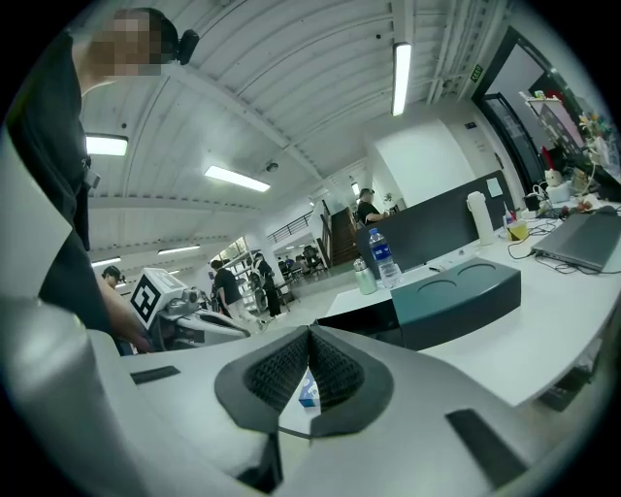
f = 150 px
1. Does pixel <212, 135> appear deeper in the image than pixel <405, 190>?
no
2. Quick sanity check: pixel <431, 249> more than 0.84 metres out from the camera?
no
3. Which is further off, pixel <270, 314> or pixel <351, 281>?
pixel <351, 281>
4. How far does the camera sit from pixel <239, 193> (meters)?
2.83 metres
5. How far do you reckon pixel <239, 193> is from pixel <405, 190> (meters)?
3.17 metres
